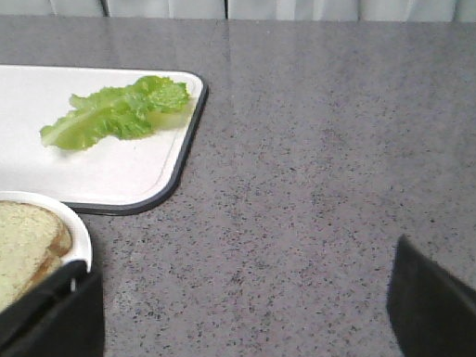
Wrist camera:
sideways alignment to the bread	left 17.4 cm
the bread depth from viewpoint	33.5 cm
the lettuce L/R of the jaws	left
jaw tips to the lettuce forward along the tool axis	36.5 cm
